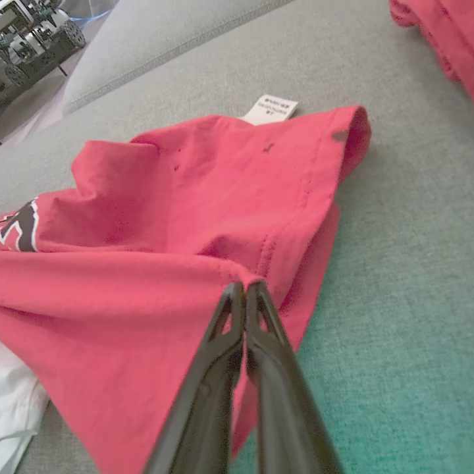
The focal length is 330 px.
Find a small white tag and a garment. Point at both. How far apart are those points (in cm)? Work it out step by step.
Small white tag: pixel (273, 109), depth ≈ 20.9 cm
Garment: pixel (91, 275), depth ≈ 14.3 cm
Gap in the image plane ≈ 13.1 cm
Depth gap = 20.9 - 14.3 = 6.6 cm
Straight-line distance = √(gap in the image plane² + depth gap²) = √(13.1² + 6.6²) = 14.7 cm
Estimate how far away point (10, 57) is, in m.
2.439
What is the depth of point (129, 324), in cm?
13.4
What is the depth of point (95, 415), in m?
0.128
